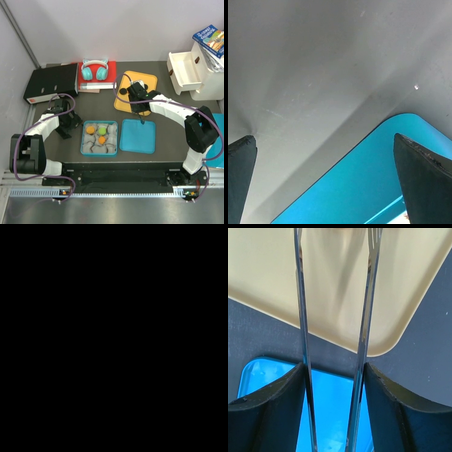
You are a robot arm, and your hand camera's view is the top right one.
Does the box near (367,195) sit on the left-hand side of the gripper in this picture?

No.

